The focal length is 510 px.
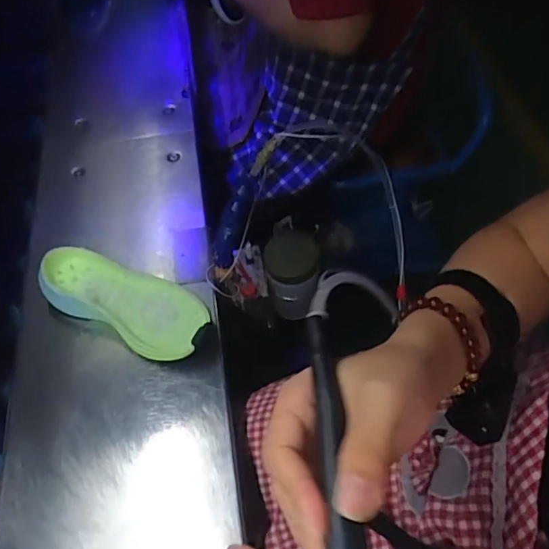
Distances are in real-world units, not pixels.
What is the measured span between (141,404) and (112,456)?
6.0 centimetres

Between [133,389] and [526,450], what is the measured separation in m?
0.39

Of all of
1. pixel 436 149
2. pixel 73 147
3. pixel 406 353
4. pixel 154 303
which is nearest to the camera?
pixel 406 353

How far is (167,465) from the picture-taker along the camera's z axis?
50.6 centimetres

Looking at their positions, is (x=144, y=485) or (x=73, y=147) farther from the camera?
(x=73, y=147)

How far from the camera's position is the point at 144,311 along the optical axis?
57.8 cm

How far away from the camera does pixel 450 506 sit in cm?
37.7

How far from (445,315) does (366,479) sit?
12.8 cm

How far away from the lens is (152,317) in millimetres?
572

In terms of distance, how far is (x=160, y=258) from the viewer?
2.187ft

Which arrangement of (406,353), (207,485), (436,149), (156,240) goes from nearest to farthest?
(406,353) → (207,485) → (156,240) → (436,149)

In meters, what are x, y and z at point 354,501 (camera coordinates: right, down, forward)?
(0.032, 0.089, 0.195)

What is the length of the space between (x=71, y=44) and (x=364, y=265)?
763 millimetres

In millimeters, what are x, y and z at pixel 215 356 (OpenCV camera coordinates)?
(-68, 94, 577)

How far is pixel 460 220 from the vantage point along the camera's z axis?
124.7cm

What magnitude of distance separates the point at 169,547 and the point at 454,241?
1.02 meters

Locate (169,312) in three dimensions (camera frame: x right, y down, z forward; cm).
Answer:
(-11.9, 4.3, 56.9)

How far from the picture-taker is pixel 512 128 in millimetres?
1085

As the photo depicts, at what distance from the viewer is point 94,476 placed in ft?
1.67

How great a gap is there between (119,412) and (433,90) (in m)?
0.69

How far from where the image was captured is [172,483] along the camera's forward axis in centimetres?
49.4

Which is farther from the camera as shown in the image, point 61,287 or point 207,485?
point 61,287
